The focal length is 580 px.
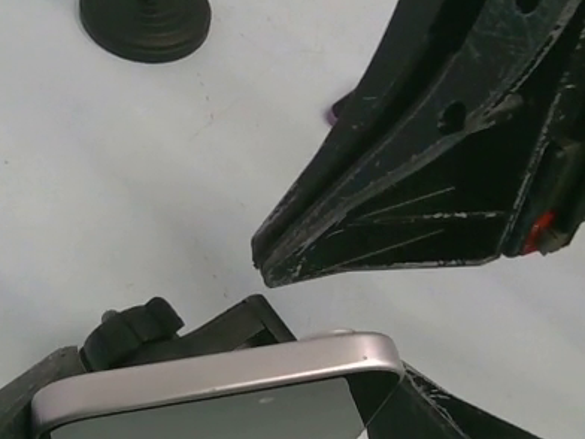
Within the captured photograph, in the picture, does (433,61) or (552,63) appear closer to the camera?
(552,63)

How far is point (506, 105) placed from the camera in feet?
0.51

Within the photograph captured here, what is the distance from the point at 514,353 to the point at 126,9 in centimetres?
41.1

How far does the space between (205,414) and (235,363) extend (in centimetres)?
1.2

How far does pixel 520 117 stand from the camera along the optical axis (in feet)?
0.54

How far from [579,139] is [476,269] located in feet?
1.04

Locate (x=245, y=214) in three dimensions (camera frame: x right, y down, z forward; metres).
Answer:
(-0.036, -0.003, 0.440)

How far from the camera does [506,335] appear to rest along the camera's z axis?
0.45 m

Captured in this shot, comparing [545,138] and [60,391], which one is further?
[545,138]

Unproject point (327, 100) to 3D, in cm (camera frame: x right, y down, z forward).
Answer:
(2.9, -10.1, 52.3)

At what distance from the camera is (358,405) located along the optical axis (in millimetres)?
122

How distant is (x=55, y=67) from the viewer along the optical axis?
0.46 meters

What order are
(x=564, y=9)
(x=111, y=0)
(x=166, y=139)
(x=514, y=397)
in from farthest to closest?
(x=111, y=0), (x=166, y=139), (x=514, y=397), (x=564, y=9)

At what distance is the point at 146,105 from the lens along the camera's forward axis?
0.47 metres

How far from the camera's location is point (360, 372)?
0.355 ft

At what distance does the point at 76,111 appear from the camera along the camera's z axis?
0.45 m

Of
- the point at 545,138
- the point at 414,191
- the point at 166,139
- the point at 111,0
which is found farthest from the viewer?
the point at 111,0

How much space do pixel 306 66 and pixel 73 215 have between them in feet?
0.83

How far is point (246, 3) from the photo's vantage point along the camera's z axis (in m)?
0.56

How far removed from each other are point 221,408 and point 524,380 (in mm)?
382

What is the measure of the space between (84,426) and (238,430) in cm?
3.3

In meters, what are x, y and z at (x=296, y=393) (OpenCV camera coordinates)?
(0.001, 0.033, 0.108)

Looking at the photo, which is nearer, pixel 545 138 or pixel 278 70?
pixel 545 138
